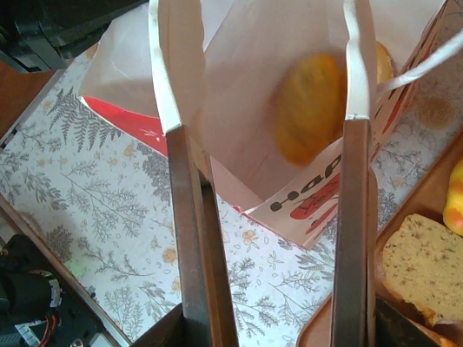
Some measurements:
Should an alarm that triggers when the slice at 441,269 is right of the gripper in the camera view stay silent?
no
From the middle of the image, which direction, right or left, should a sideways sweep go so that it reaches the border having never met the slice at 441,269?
left
